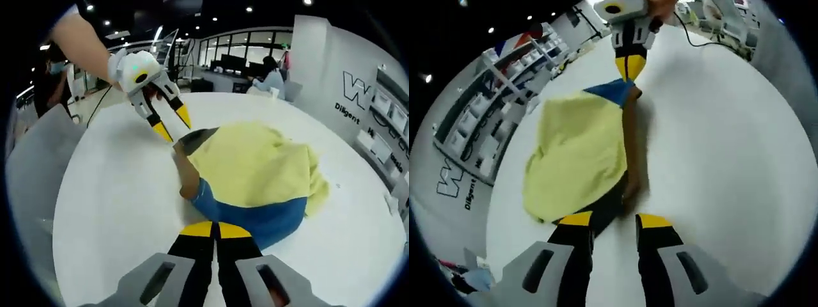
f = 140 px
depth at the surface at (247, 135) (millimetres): 275
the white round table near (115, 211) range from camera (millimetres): 143
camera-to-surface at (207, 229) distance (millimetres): 93
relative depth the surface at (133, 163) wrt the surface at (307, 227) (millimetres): 66
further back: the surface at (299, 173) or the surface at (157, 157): surface at (157, 157)
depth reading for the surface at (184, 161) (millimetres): 212
